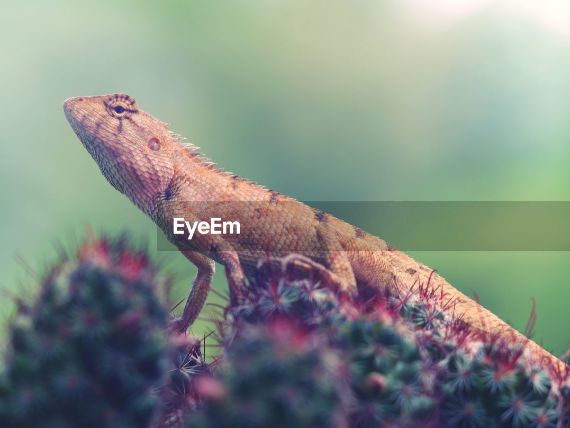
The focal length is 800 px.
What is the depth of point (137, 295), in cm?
16.0
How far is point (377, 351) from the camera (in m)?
0.173
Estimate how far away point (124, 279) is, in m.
0.161
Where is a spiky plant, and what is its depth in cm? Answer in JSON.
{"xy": [81, 358], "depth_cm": 15.7}
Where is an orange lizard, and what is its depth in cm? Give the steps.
Position in the image: (256, 213)
Edges: (67, 118), (561, 365)
Size in pixels = √((561 − 67)² + (365 − 118)²) = 552 px
Real size ≈ 16.4 cm
Distance from the camera = focal length × real size / size in pixels = 800 × 16.4 / 552 = 23.8 cm
